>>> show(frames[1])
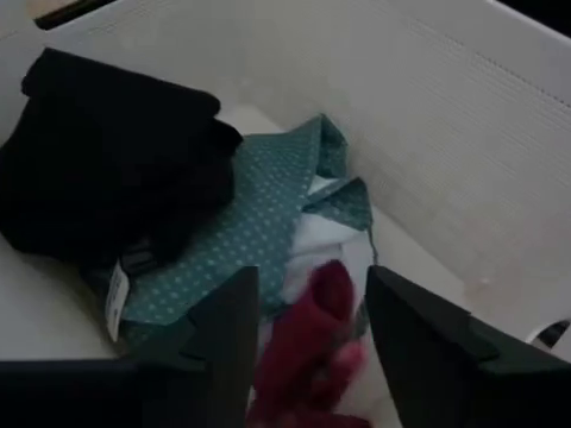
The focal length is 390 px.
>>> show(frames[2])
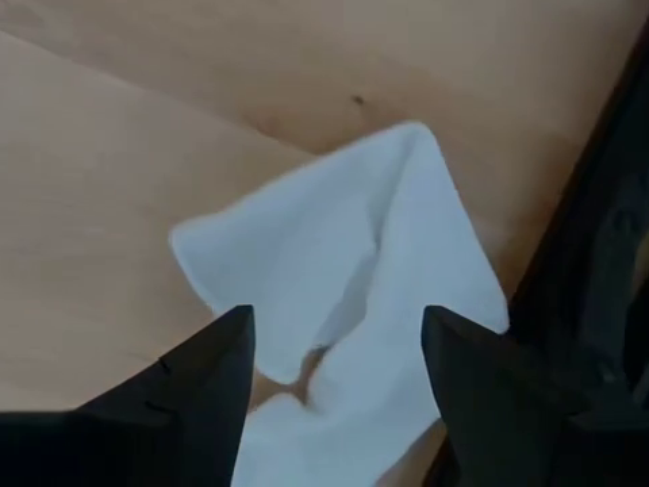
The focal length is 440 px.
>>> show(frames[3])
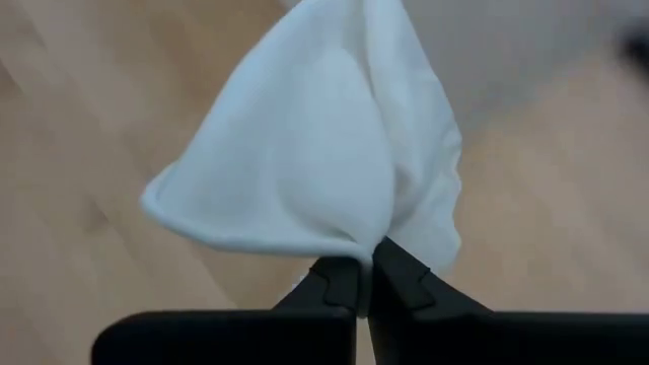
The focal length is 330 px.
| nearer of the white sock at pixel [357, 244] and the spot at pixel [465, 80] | The white sock at pixel [357, 244]. |
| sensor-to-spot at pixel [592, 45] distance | 34 cm. |
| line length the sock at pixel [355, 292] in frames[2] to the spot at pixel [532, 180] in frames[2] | 8 cm. |
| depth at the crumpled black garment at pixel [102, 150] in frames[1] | 22 cm. |
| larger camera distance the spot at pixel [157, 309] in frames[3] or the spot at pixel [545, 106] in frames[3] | The spot at pixel [545, 106] in frames[3]. |
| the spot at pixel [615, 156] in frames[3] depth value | 31 cm. |
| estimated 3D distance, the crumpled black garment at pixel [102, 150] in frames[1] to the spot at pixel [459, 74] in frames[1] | 23 cm. |
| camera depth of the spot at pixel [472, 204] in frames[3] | 30 cm. |
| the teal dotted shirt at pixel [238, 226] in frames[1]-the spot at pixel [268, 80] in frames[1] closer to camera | The teal dotted shirt at pixel [238, 226] in frames[1]. |
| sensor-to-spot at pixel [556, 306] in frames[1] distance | 19 cm. |
